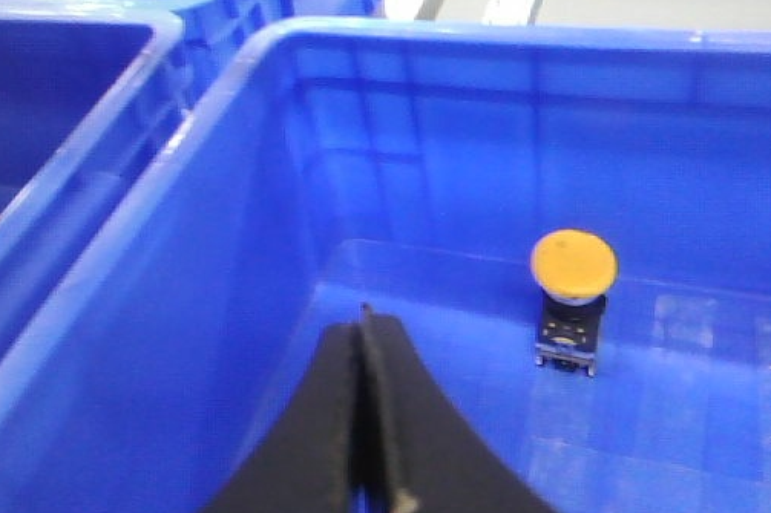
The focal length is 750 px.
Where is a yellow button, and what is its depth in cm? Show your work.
Position in the image: (572, 264)
Edges: (531, 264), (616, 264)
Apparent size = 616 - 531 = 85 px
Physical size ≈ 3.8 cm
Depth = focal length * physical size / apparent size = 750 * 3.8 / 85 = 33.5 cm
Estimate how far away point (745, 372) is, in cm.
38.2
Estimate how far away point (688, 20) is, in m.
0.715
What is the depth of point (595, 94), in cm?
35.6
